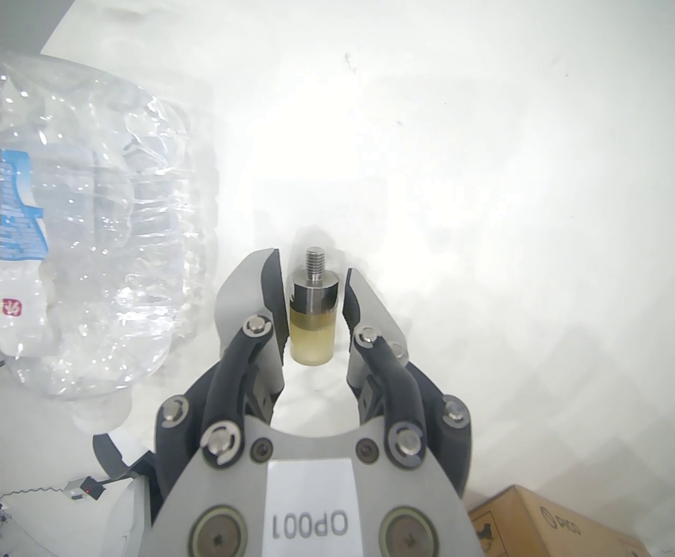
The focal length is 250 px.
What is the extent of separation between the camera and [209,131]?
11.8 cm

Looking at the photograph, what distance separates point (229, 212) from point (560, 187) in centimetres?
16.7

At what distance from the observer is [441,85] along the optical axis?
0.347 feet

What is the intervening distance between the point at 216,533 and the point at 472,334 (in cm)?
15.3

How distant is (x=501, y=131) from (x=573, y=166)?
0.137ft

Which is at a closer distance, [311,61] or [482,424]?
[311,61]

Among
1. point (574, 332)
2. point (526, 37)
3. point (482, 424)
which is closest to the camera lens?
point (526, 37)

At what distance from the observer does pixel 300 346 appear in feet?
0.401

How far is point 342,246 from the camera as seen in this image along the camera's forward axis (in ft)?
0.442

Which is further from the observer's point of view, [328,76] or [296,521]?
[328,76]

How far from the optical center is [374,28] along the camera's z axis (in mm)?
100

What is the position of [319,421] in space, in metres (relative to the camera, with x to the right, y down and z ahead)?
(-0.001, 0.107, 0.181)

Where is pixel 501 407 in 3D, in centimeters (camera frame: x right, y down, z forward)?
(12.5, 9.2, 16.7)

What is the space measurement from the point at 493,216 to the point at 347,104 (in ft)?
0.294

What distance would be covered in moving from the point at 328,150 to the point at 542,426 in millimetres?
237

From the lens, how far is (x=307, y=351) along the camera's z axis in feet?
0.401

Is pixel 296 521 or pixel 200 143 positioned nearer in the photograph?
pixel 296 521

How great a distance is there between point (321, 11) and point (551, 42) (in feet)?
0.330

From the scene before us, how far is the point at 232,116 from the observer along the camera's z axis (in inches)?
4.53

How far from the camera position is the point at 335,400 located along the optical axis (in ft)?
0.568

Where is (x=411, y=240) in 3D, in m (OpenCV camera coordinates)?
(0.047, -0.018, 0.132)

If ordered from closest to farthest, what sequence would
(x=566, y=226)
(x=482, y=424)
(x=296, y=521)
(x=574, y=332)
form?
(x=296, y=521) < (x=566, y=226) < (x=574, y=332) < (x=482, y=424)

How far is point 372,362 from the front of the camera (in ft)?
0.265
